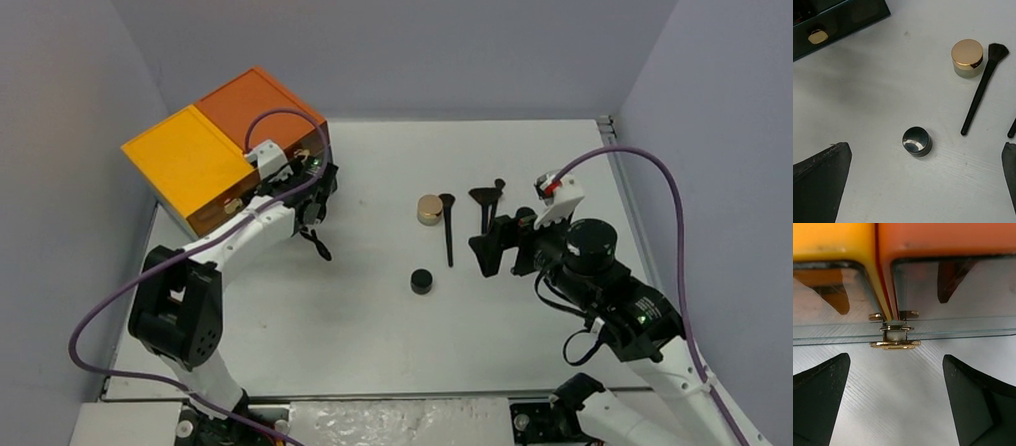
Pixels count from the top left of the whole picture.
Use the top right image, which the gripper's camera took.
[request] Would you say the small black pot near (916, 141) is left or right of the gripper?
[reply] Looks like left.
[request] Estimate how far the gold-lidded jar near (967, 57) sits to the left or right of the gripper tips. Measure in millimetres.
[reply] It's 73 millimetres to the right.
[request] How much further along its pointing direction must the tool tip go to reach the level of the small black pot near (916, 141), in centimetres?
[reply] Approximately 15.4 centimetres.
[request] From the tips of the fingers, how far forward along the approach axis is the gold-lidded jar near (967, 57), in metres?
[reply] That'd be 0.276 metres.
